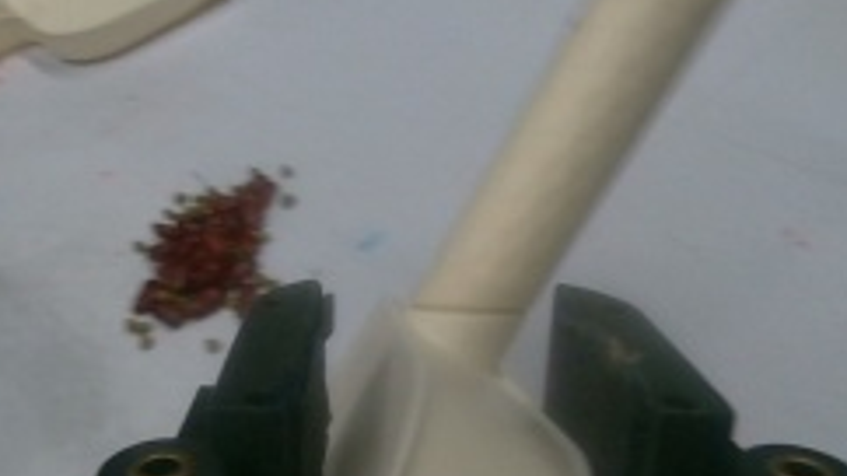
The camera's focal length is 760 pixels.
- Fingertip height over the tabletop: 9 cm
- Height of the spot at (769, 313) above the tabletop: 0 cm
